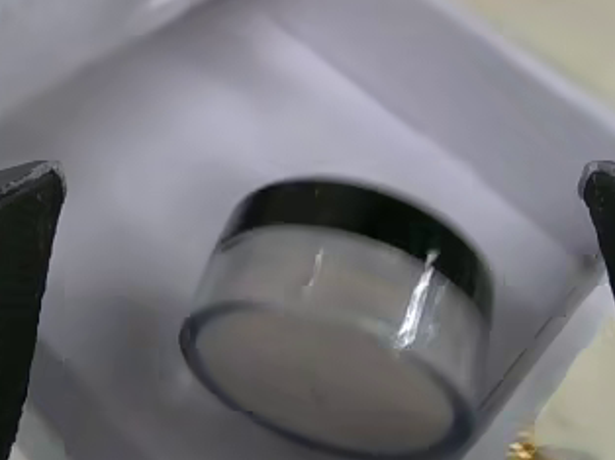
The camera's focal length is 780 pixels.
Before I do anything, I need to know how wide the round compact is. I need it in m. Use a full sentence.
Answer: The width of the round compact is 0.05 metres.
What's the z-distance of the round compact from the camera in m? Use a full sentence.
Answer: The range from the camera to the round compact is 0.13 metres.
